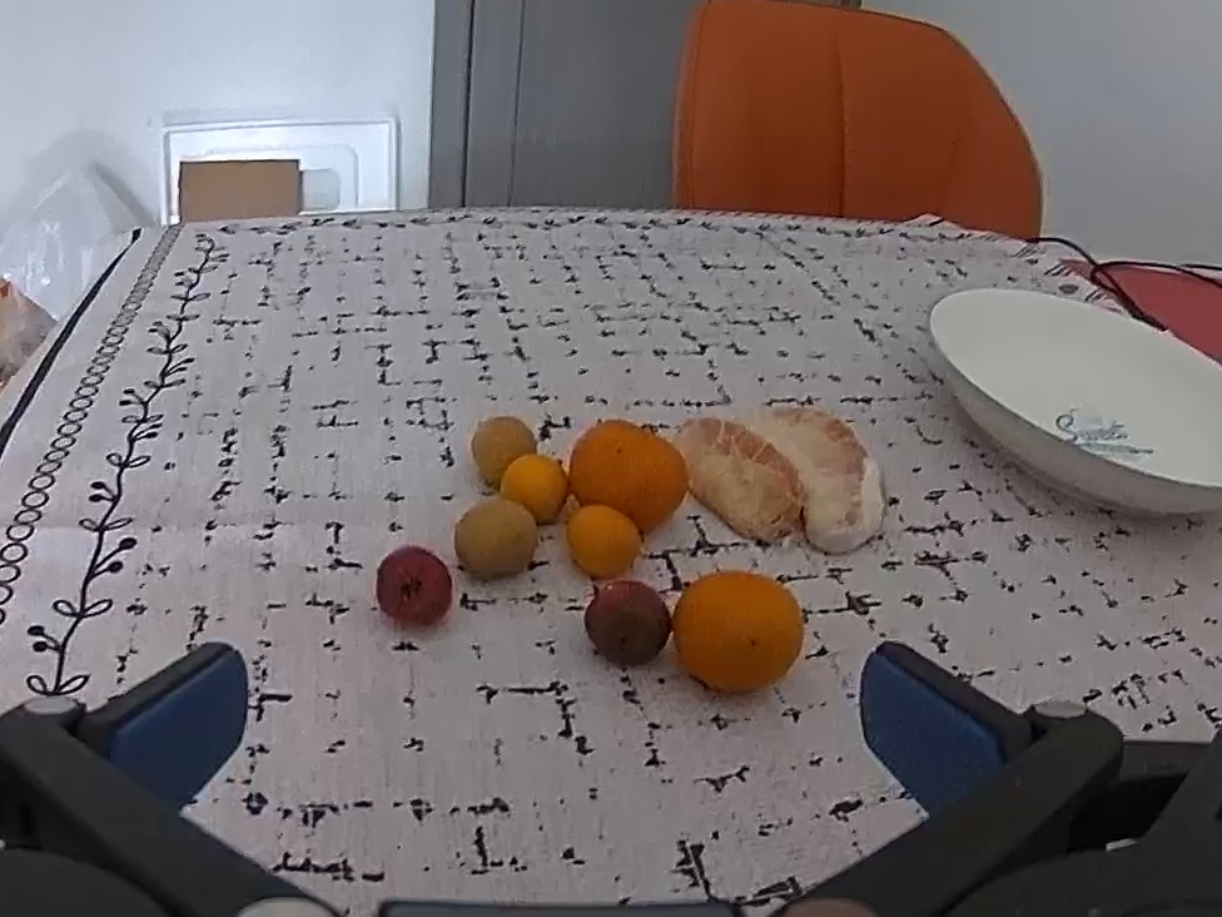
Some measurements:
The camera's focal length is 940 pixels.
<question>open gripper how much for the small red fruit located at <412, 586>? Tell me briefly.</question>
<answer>Something like 2.4 cm.</answer>
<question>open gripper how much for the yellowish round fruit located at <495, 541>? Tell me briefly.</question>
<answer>Something like 2.8 cm.</answer>
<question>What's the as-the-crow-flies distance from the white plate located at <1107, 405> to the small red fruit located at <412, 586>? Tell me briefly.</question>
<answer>They're about 39.1 cm apart.</answer>
